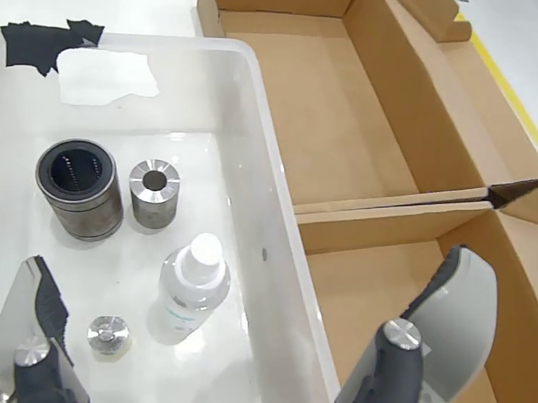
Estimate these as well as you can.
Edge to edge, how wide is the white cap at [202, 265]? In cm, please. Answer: 1.9
